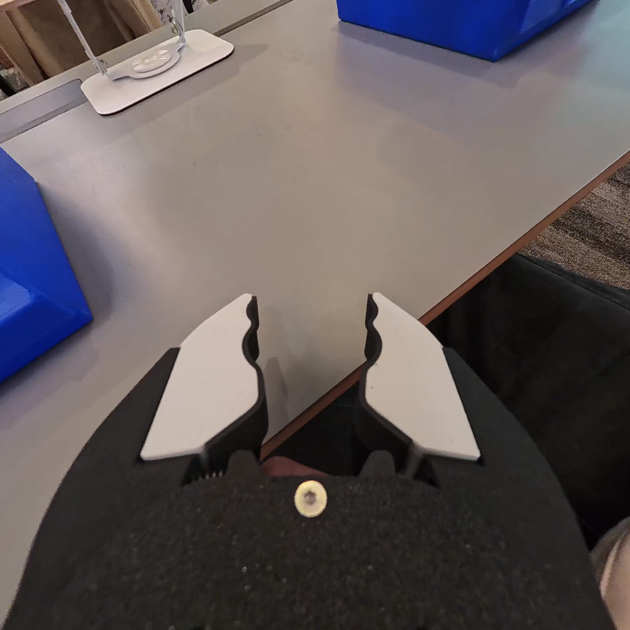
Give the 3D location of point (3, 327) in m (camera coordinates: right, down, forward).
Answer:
(-0.183, 0.008, 0.155)

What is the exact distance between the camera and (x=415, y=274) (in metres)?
0.181

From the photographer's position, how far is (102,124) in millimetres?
362

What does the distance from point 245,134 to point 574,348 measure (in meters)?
0.422

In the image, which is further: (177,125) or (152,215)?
(177,125)

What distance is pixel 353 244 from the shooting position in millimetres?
201

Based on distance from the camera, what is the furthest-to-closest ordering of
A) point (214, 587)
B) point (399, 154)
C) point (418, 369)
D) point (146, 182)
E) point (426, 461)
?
point (146, 182), point (399, 154), point (418, 369), point (426, 461), point (214, 587)

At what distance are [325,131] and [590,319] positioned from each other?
0.351 metres

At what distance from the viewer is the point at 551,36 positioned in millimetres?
286

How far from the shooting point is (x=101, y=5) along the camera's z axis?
1.117m

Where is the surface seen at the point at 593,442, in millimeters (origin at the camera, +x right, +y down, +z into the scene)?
(249, 114, 236)

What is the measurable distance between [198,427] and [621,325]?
41.4cm

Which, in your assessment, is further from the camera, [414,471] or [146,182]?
[146,182]

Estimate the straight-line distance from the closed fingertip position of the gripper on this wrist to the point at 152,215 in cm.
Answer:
21.0

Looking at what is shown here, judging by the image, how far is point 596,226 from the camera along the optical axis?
3.234ft

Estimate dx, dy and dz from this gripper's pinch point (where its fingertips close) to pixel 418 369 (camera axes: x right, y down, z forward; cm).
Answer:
(3.3, 2.6, -6.1)

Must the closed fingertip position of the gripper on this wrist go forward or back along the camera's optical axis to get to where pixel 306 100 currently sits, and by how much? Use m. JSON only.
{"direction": "forward", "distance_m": 0.163}

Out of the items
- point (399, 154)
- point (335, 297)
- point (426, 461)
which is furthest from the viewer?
point (399, 154)

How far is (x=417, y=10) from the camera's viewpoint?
30.4 cm

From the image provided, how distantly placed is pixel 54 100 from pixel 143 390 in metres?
0.633

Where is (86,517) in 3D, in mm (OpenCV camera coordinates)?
(-43, 38, 50)

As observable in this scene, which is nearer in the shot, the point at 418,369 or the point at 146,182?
the point at 418,369

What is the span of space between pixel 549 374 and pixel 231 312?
32.8cm

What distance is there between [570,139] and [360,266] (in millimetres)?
206

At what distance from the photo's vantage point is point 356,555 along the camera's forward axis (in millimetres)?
42

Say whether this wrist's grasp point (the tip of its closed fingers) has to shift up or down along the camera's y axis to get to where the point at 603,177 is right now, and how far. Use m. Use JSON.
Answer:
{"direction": "up", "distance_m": 0.093}

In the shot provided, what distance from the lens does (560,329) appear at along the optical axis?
29.3 centimetres
